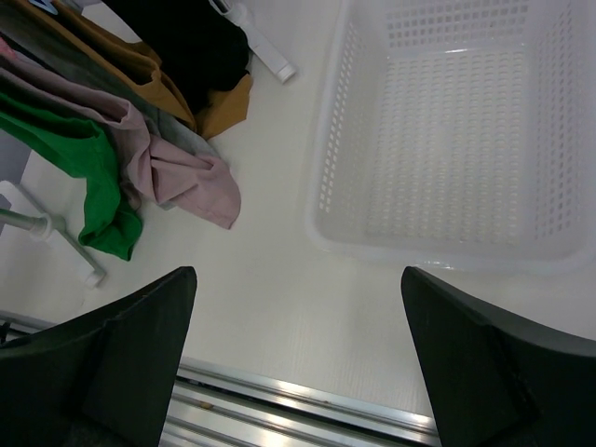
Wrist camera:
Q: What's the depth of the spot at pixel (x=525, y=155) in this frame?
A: Roughly 42.3 centimeters.
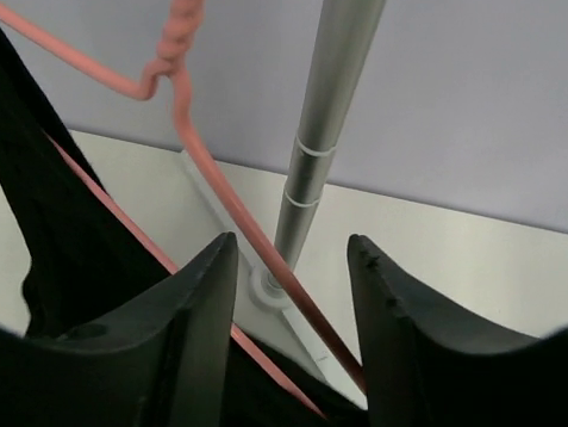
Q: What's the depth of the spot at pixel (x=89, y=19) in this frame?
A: Roughly 39.2 centimeters.
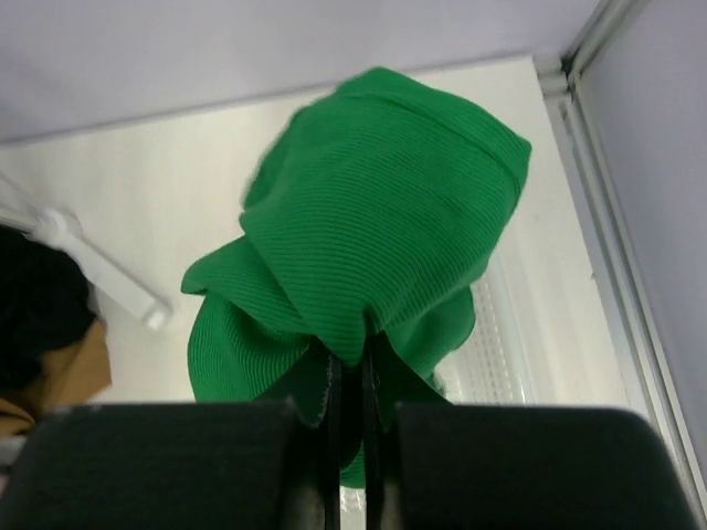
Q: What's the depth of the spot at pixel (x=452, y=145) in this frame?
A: Roughly 14.3 centimeters.
